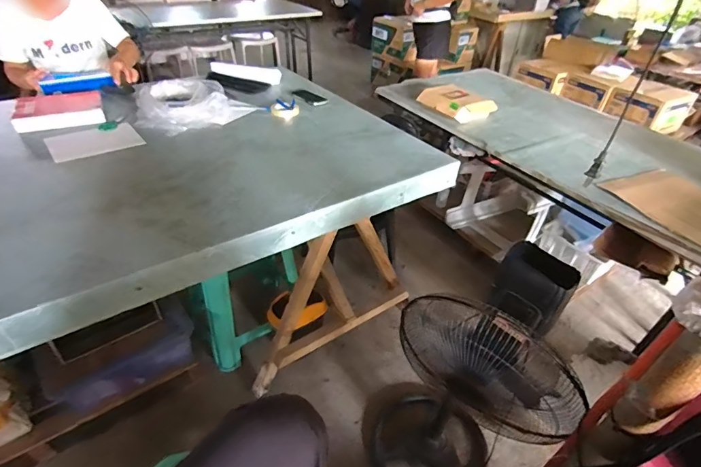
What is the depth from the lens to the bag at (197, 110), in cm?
144.5
